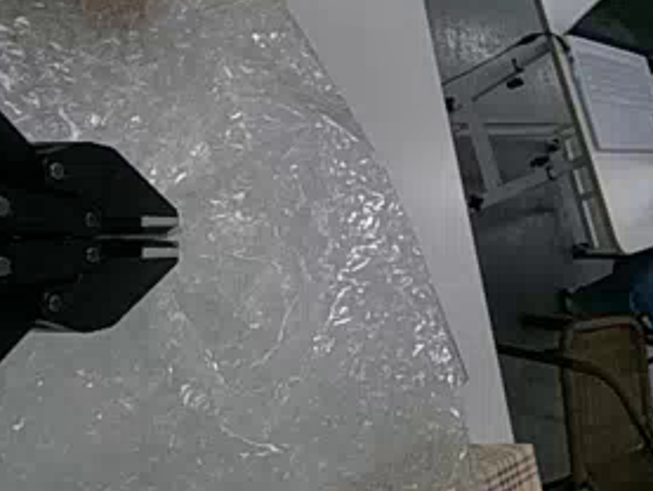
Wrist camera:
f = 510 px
Query: The spot at x=611, y=159 or the spot at x=583, y=263: which one is nearer the camera?
Result: The spot at x=611, y=159
Query: The spot at x=635, y=364 or the spot at x=543, y=305: which one is nearer the camera?
Result: The spot at x=635, y=364
Query: The spot at x=484, y=414 or the spot at x=618, y=41: which one is nearer the camera?
Result: The spot at x=484, y=414
Query: Give me the depth of the spot at x=609, y=36.
Result: 100.0 cm
